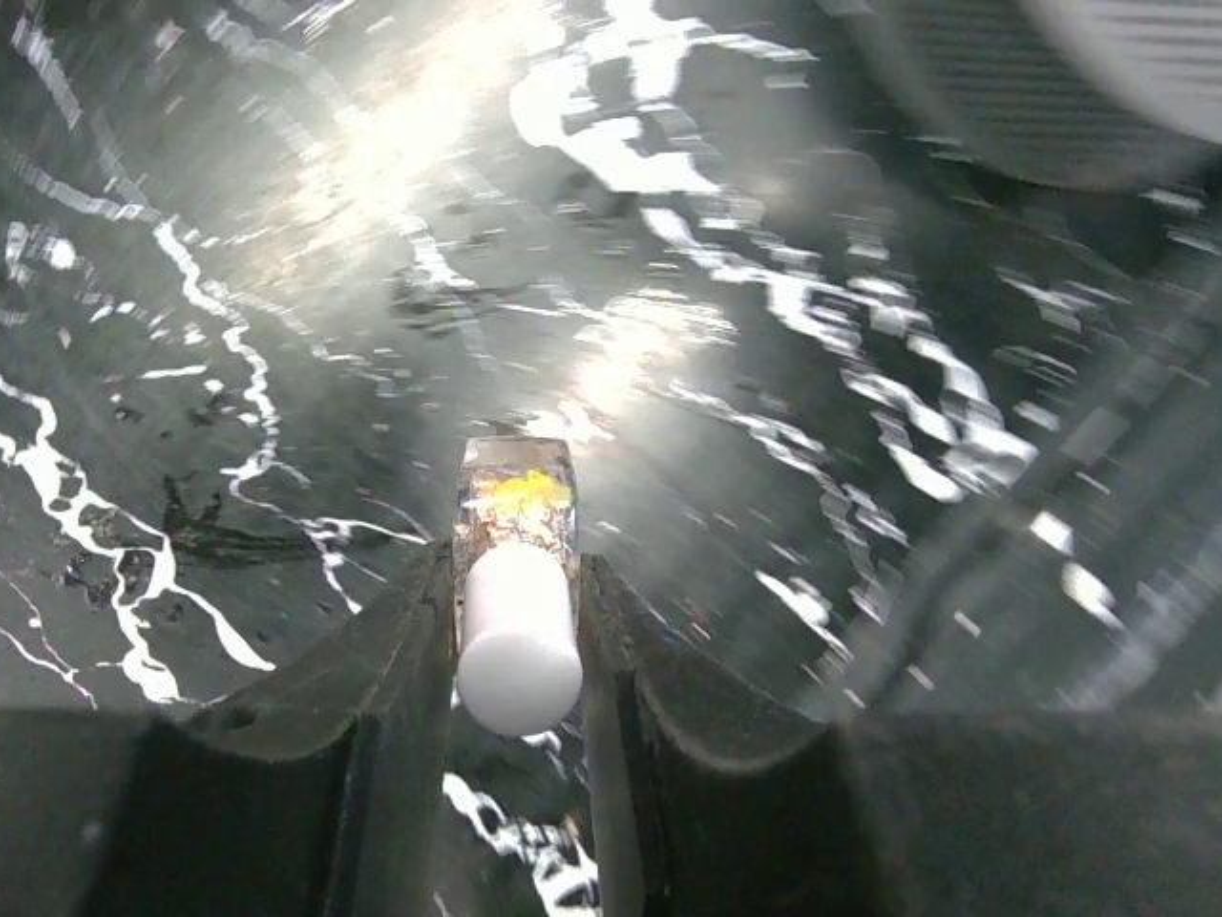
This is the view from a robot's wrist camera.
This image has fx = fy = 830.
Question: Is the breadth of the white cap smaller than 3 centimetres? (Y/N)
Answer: Y

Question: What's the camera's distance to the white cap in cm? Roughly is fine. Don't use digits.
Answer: ten centimetres

